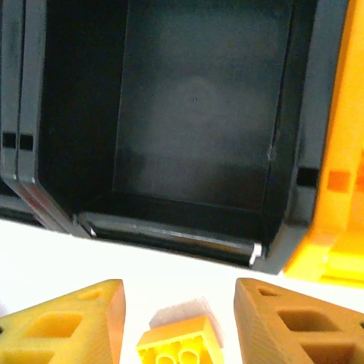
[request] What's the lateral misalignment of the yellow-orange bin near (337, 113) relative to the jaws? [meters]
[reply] About 0.052 meters to the right, I think.
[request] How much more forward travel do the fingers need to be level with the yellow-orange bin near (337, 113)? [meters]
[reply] Close to 0.029 meters.
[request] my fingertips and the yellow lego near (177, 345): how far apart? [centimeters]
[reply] Around 11.5 centimeters to the yellow lego near (177, 345).
